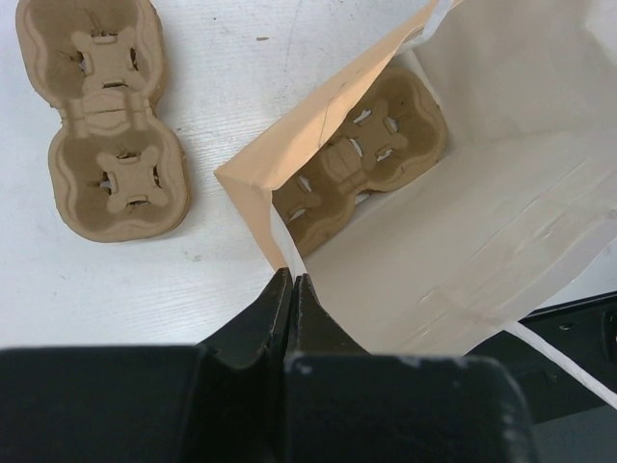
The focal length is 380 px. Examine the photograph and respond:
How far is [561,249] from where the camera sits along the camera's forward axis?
0.207m

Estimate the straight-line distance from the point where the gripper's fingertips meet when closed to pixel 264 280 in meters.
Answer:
0.260

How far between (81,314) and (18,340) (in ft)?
0.212

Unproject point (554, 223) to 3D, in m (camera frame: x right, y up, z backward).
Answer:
(0.147, 0.007, -0.222)

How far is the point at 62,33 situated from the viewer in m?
0.317

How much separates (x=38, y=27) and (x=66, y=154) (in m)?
0.100

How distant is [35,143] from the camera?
35.8 centimetres

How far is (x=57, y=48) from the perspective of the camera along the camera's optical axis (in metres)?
0.311

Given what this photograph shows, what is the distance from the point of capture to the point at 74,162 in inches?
12.49

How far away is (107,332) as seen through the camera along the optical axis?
0.386m

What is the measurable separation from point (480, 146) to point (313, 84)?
0.175m

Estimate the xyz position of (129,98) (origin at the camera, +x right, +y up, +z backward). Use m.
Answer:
(-0.147, 0.114, -0.313)

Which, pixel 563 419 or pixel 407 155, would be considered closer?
pixel 407 155

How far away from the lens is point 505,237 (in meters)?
0.236

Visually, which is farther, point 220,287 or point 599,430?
point 599,430

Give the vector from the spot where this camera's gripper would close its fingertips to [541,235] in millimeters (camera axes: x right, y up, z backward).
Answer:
(143, 17, -72)

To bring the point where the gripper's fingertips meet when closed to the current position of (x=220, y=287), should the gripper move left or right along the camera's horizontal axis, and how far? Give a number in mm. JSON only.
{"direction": "left", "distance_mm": 85}

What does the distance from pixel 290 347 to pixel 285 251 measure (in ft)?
0.204

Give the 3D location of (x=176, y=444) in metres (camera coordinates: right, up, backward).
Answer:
(-0.011, -0.018, -0.032)

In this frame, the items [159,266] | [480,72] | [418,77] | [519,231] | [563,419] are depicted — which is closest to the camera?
[519,231]

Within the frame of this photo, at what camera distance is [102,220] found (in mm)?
330

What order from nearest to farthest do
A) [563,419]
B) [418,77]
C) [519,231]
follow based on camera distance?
1. [519,231]
2. [418,77]
3. [563,419]

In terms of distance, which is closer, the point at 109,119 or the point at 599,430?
the point at 109,119

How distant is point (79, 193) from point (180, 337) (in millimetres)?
174

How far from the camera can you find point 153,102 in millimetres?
323

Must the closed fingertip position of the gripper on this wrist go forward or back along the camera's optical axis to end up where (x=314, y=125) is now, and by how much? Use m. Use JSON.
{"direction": "back", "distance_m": 0.023}

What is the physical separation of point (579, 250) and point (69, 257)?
0.419 meters
